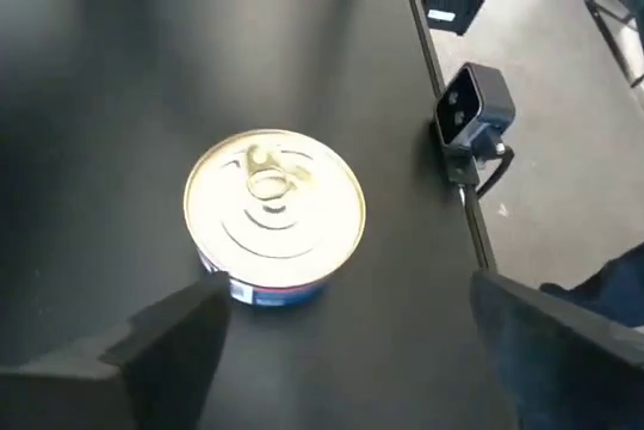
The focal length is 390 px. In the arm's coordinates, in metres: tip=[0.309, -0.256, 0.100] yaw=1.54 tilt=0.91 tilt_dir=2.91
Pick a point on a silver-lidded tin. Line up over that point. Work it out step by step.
Silver-lidded tin: pixel (273, 204)
Spot straight below the gripper: (288, 356)
Error right in the image ≈ -0.018 m
Error up in the image ≈ 0.060 m
Image right, in the arm's axes = (cos(yaw), sin(yaw)) = (cos(1.54), sin(1.54)) = (0.031, 1.000)
Image up, in the arm's axes = (-sin(yaw), cos(yaw)) = (-1.000, 0.031)
Move = error right * image right + error up * image up = -0.018 * (0.031, 1.000) + 0.060 * (-1.000, 0.031) = (-0.061, -0.016) m
New position = tip + move = (0.309, -0.256) + (-0.061, -0.016) = (0.248, -0.272) m
Distance to move = sqrt((-0.061)^2 + (-0.016)^2) = 0.063 m
Already lined up (within 0.02 m)? 0.063 >= 0.02, so no
